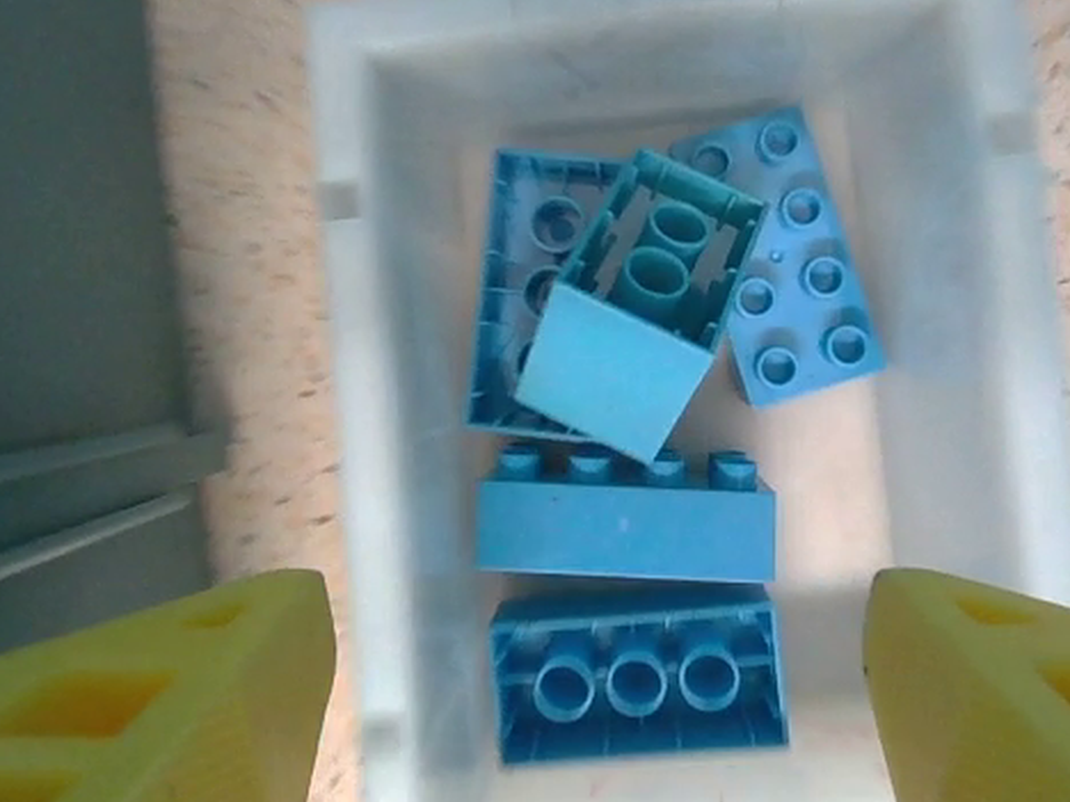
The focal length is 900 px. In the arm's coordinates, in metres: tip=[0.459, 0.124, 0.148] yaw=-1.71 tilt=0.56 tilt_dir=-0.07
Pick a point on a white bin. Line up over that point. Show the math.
White bin: at (371, 412)
Going straight down, the gripper lands at: (616, 492)
Offset right in the image: about -0.040 m
Offset up in the image: about 0.019 m
Image right, in the arm's axes = (cos(yaw), sin(yaw)) = (cos(-1.71), sin(-1.71)) = (-0.139, -0.990)
Image up, in the arm's axes = (-sin(yaw), cos(yaw)) = (0.990, -0.139)
Move = offset right * image right + offset up * image up = -0.040 * (-0.139, -0.990) + 0.019 * (0.990, -0.139) = (0.024, 0.037) m
Target = tip + move = (0.459, 0.124) + (0.024, 0.037) = (0.483, 0.161) m
Length of the move = sqrt(0.024^2 + 0.037^2) = 0.044 m
Lined up before moving (within 0.02 m)? 0.044 >= 0.02, so no
